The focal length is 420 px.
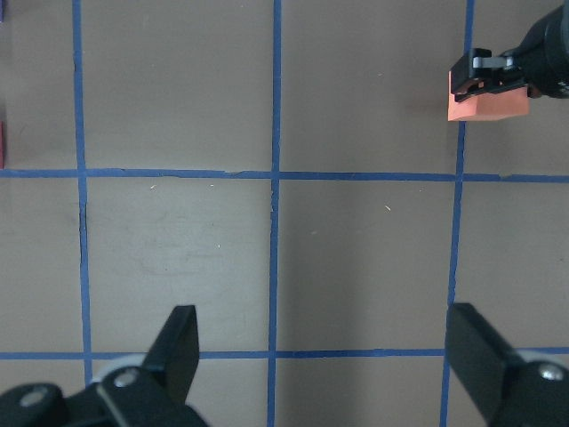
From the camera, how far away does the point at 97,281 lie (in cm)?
52.8

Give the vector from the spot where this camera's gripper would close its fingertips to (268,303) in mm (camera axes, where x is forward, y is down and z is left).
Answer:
(385, 81, 41)

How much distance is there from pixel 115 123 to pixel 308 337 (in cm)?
36.7

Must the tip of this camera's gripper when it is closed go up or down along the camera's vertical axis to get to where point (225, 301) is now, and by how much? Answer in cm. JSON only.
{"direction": "down", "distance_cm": 7.7}

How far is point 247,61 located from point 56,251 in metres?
0.336

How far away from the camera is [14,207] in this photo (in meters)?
0.512

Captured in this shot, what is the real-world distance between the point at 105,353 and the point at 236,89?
37.9 centimetres

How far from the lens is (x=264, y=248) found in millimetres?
536

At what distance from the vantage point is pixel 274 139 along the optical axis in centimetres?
52.2

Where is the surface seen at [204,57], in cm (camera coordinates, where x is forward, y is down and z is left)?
(50.7, -18.9, 10.6)

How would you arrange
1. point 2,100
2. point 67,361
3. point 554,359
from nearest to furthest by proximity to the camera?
point 2,100 < point 67,361 < point 554,359

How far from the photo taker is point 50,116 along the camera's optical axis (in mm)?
503

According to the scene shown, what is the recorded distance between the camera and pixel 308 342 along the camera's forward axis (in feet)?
1.814

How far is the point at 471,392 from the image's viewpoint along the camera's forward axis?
124 mm

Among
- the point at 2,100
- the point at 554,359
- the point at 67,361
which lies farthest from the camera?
the point at 554,359

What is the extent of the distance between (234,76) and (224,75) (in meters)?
0.012

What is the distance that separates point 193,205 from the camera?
525 mm

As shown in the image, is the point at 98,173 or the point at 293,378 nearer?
the point at 98,173

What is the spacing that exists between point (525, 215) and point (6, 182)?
2.181 ft

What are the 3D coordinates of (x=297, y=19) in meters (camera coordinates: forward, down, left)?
(0.508, -0.236, -0.007)

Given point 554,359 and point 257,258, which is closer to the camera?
point 257,258

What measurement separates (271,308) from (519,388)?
0.466 m

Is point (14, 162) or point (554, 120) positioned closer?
point (14, 162)

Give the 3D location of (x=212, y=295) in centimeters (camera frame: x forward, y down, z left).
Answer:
(53.9, 10.8, 10.2)

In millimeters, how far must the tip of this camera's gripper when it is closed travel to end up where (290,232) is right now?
377

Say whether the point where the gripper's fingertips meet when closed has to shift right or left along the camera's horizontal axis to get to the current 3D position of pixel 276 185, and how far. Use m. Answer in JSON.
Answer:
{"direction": "left", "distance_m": 0.031}

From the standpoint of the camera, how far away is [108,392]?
9.3 cm
